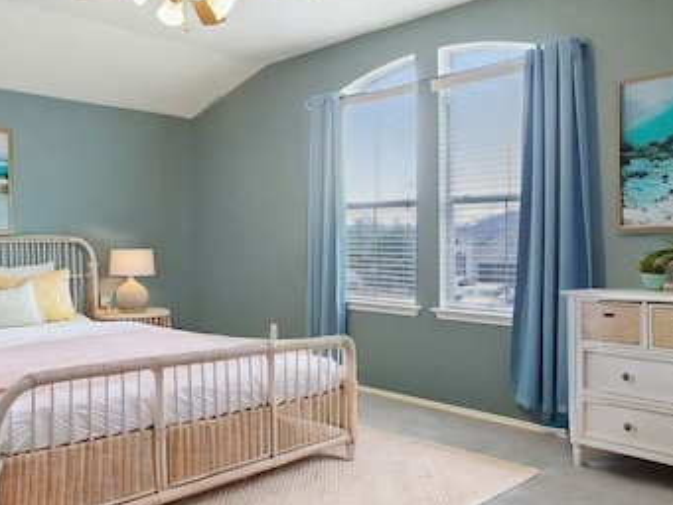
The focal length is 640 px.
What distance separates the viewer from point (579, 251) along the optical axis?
3913 millimetres

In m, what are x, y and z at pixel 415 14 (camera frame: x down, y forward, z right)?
(-1.71, 4.70, 0.55)

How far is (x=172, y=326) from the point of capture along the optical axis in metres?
6.31

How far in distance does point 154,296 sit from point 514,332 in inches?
141

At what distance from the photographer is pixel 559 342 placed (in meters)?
3.96

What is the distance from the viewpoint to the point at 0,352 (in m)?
3.34

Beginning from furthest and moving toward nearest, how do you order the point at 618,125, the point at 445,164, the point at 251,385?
1. the point at 445,164
2. the point at 618,125
3. the point at 251,385

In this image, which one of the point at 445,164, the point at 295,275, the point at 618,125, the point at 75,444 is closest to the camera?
the point at 75,444

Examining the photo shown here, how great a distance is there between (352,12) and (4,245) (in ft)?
10.9

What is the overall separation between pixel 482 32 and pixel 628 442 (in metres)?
2.69

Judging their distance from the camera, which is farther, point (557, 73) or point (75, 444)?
point (557, 73)

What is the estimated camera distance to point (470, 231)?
15.0 feet

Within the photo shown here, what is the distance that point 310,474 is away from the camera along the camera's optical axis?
10.7 ft

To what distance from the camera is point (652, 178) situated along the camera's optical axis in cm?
369

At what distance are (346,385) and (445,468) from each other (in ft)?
2.14

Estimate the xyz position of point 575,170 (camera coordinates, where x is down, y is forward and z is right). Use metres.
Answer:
(-0.48, 3.94, 1.39)

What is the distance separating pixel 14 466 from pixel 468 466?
88.0 inches

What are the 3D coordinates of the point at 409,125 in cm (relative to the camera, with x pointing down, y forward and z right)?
(-96, 490, 53)

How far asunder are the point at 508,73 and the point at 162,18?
229cm

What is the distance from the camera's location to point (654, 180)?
368 centimetres

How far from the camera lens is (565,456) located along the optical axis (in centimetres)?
367

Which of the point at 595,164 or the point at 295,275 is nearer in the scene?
the point at 595,164

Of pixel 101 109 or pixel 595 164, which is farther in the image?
pixel 101 109
